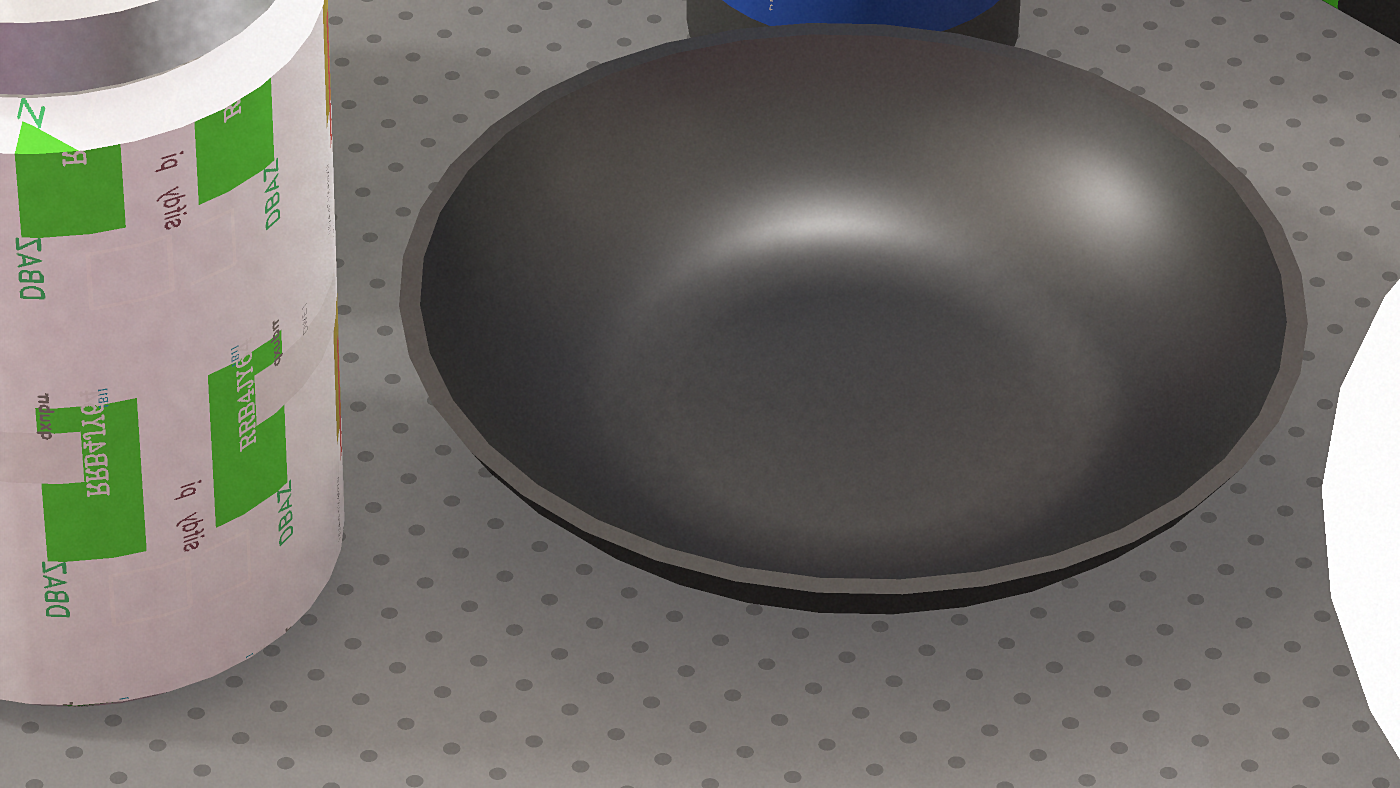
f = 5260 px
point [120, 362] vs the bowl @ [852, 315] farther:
The bowl @ [852, 315]
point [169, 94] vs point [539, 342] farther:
Point [539, 342]
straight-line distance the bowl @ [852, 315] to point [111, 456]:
14.1 cm
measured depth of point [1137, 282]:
78.3 cm
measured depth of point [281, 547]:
71.8 cm
